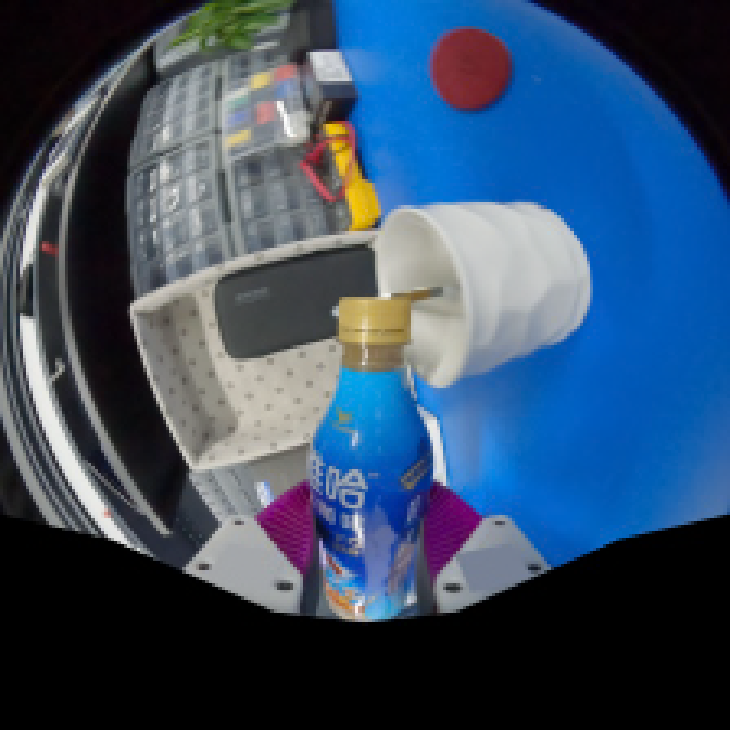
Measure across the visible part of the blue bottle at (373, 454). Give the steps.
True size ≈ 4.4 cm
Endpoints: (311, 454), (431, 454)
Apparent size = 431 - 311 = 120 px
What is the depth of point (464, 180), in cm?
17.4
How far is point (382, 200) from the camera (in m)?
0.310
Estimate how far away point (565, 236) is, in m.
0.105
